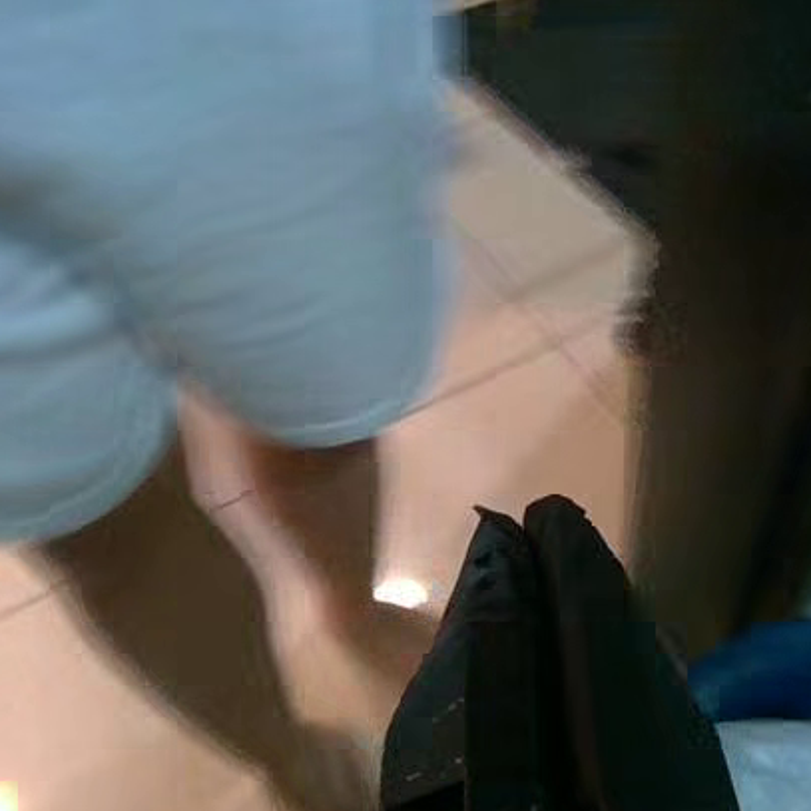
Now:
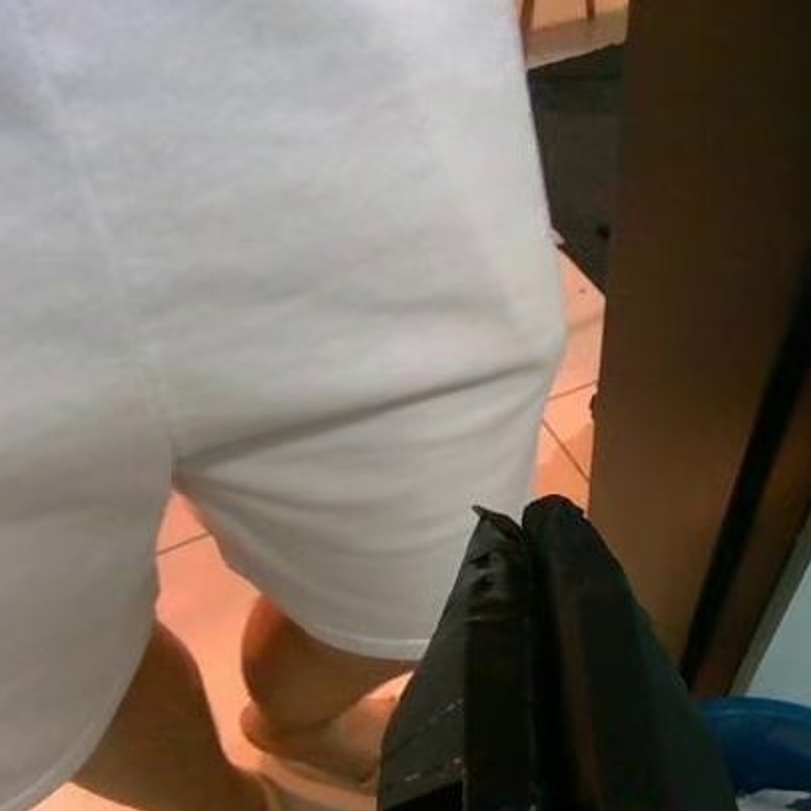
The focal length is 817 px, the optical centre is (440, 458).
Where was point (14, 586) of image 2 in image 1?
moved
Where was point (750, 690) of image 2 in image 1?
out of view
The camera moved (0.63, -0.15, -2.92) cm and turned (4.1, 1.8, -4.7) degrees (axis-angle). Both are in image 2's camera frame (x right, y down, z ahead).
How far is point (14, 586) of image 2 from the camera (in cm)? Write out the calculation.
In image 1: it moved, so can't triangulate
Estimated depth ~ 22.1 cm
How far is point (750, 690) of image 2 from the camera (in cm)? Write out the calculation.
In image 1: out of view, so can't triangulate
Estimated depth ~ 60.6 cm
